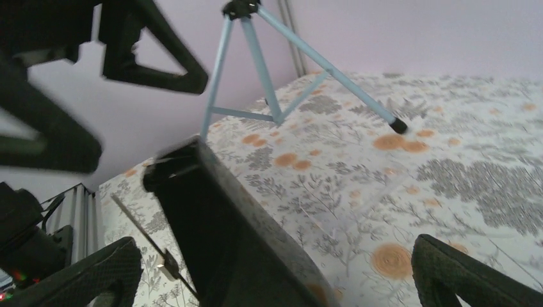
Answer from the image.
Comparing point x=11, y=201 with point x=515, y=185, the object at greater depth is point x=11, y=201.
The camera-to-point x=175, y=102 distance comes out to 29.3 in.
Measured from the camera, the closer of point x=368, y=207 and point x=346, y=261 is point x=346, y=261.
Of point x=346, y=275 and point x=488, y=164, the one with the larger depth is point x=488, y=164.
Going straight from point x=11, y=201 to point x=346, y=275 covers 17.0 in.
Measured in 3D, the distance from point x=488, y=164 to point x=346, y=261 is 8.6 in.
